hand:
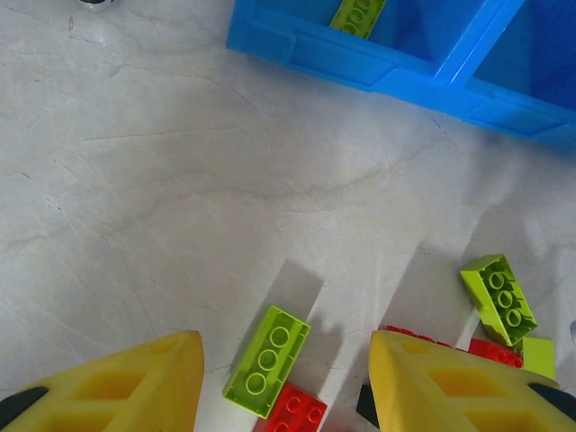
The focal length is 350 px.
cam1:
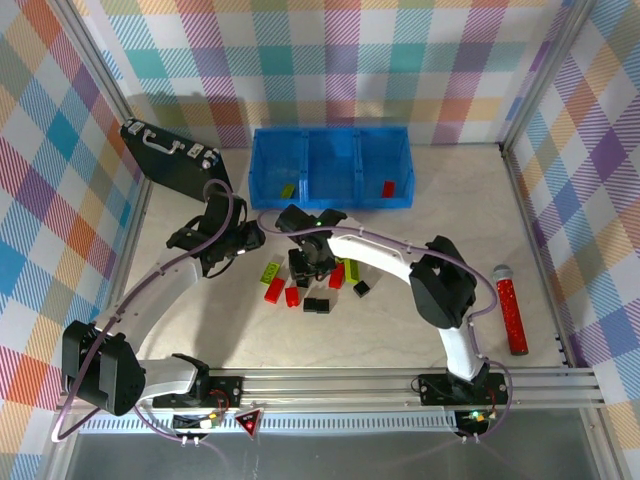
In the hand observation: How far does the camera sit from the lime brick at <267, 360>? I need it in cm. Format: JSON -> {"value_cm": 22.7}
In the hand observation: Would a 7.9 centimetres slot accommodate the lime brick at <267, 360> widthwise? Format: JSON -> {"value": true}
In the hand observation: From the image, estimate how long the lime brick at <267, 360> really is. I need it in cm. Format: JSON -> {"value_cm": 6.3}
